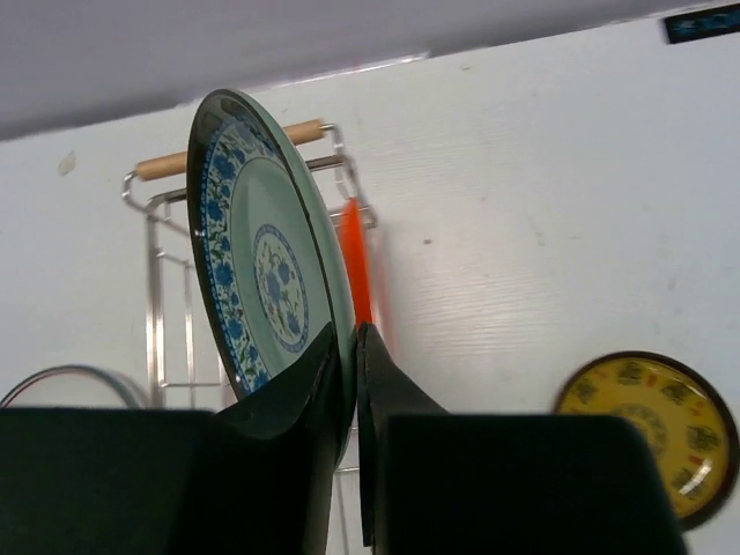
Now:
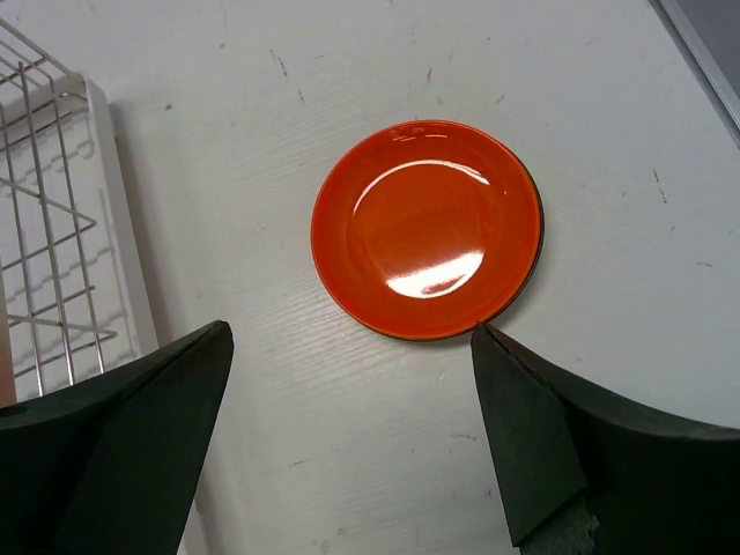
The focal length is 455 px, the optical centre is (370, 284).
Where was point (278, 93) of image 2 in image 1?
[533, 260]
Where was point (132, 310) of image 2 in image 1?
hidden
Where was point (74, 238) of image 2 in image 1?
hidden
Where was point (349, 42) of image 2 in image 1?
[603, 233]
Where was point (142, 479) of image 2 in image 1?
on the gripper
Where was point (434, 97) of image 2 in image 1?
[673, 308]
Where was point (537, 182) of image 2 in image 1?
out of view
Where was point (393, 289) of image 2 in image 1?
hidden
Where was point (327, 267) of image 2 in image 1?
hidden
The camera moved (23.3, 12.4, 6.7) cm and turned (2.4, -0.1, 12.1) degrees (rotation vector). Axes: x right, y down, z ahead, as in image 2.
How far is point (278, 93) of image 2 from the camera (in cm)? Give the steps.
Match in image 1: (533, 260)
Lens distortion: small
Corrected for the turn = (533, 260) rotated by (-2.4, 0.1, -12.1) degrees = (527, 245)
Disparity in x = 527 − 278 = 249 px
Pixels from centre = 527 − 370 = 157 px
Depth = (focal length × move right − pixels from centre × move ahead) / disparity = (455 × 23.3 − 157 × 6.7) / 249 = (10601.5 − 1051.9) / 249 = 9549.6 / 249 = 38.4 cm
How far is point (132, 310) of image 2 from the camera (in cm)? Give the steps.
Match in image 1: hidden, so can't triangulate
Depth ≈ 33.4 cm
